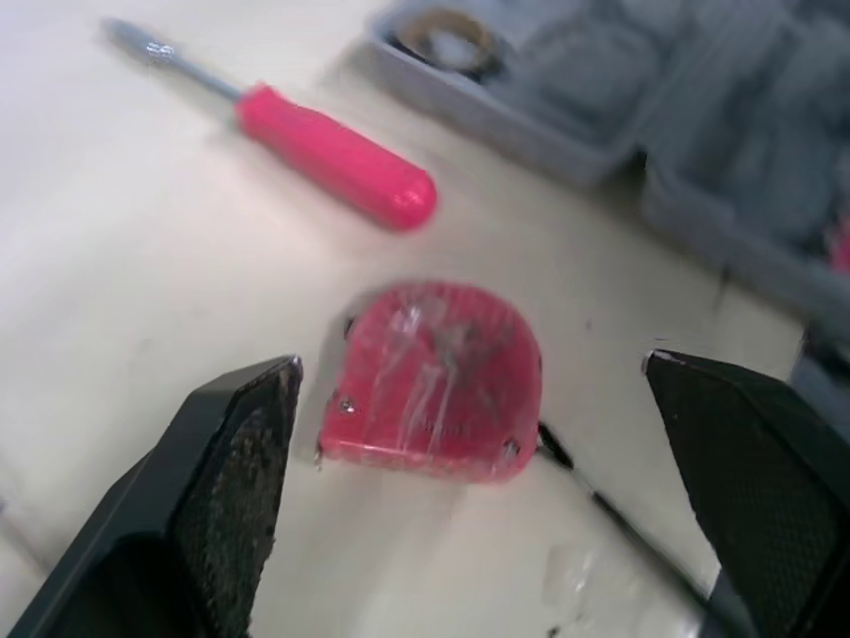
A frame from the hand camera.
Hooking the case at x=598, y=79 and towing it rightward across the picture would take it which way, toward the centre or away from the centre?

away from the centre

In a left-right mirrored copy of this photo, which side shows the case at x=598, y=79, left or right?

left

